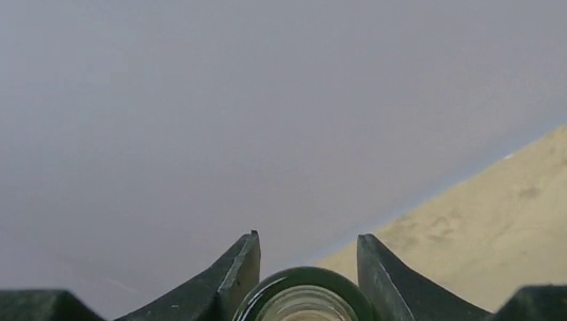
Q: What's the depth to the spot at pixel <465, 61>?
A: 52.5 centimetres
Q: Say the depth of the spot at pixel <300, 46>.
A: 53.7 centimetres
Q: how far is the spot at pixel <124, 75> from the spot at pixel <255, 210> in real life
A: 29.2 centimetres
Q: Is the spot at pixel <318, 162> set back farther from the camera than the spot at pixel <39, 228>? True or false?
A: False
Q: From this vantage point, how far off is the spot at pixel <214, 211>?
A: 76.5 centimetres
